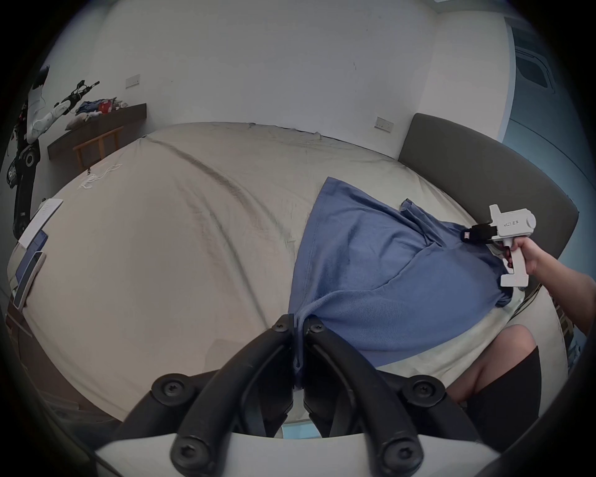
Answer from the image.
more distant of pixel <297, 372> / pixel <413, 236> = pixel <413, 236>
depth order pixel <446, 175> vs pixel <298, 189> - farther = pixel <446, 175>
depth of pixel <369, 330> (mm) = 164
